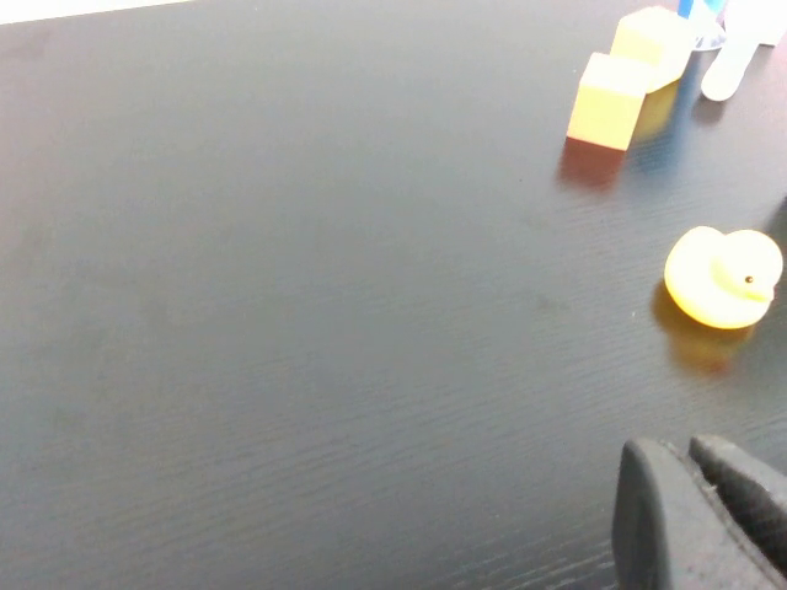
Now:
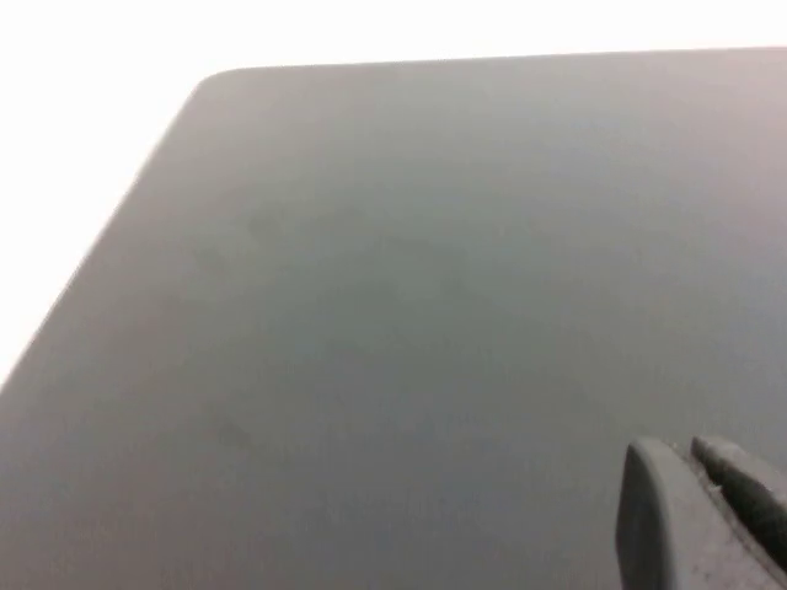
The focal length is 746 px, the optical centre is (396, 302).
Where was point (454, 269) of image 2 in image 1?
[167, 321]
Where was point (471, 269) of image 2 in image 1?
[184, 318]
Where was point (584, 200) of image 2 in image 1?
[281, 222]
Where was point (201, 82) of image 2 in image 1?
out of view
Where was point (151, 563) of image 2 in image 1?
out of view
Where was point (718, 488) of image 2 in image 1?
on the gripper
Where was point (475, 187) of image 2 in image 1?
[178, 215]
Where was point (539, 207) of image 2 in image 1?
[241, 234]
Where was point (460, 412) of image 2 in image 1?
[187, 480]
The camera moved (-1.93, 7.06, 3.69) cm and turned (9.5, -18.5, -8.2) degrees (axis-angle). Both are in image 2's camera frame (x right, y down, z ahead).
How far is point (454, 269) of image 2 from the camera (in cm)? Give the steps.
In image 1: (167, 321)
Lens distortion: small
Corrected for the turn = (167, 321) rotated by (-9.5, 18.5, 8.2) degrees = (404, 428)
Parallax in y = 428 - 269 = 159 px
Pixels from centre = 428 - 302 = 126 px
Depth = (focal length × move down - pixels from centre × move ahead) / parallax = (746 × 7.06 - 126 × 3.69) / 159 = (5266.76 - 464.94) / 159 = 4801.82 / 159 = 30.2 cm
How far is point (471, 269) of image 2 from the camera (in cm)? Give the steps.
In image 1: (184, 318)
Lens distortion: small
Corrected for the turn = (184, 318) rotated by (-9.5, 18.5, 8.2) degrees = (420, 428)
Parallax in y = 428 - 269 = 159 px
Pixels from centre = 428 - 302 = 126 px
Depth = (focal length × move down - pixels from centre × move ahead) / parallax = (746 × 7.06 - 126 × 3.69) / 159 = (5266.76 - 464.94) / 159 = 4801.82 / 159 = 30.2 cm
